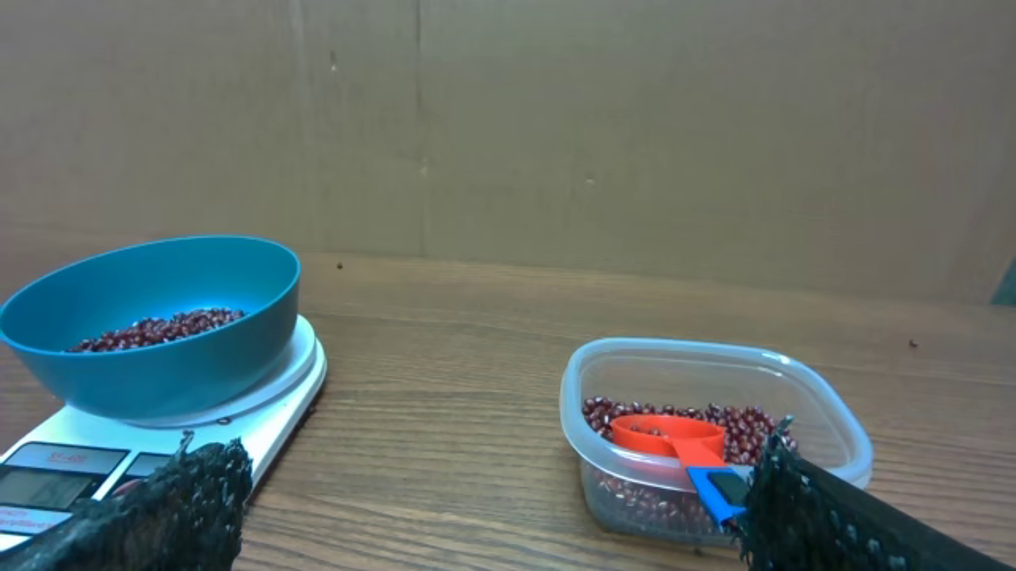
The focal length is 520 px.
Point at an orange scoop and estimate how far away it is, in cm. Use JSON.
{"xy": [692, 444], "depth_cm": 26.2}
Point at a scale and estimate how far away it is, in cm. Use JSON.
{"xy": [86, 452], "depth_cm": 30.9}
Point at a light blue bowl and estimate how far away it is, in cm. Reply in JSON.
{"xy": [181, 275], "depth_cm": 40.6}
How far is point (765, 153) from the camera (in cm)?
54.2
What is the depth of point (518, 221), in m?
0.612
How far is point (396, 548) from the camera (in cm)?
28.4
